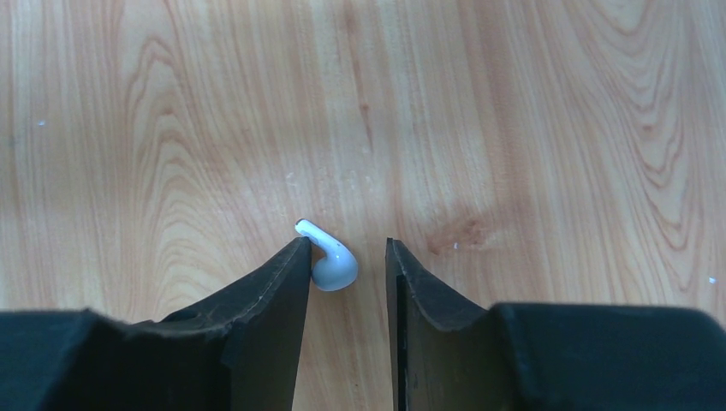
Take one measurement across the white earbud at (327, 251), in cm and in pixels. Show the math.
Physical span ≈ 2.6 cm
Edges: (320, 229), (340, 289)
Span in pixels = √((340 - 320)² + (289 - 229)²) = 63 px
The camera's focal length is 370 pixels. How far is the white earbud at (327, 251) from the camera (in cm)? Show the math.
Distance = focal length · physical span / span in pixels = 370 · 2.6 / 63 = 15.3 cm
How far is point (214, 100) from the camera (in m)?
0.152
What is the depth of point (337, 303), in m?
0.153
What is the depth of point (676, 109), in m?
0.166
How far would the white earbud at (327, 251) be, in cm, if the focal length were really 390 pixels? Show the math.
Distance = focal length · physical span / span in pixels = 390 · 2.6 / 63 = 16.1 cm
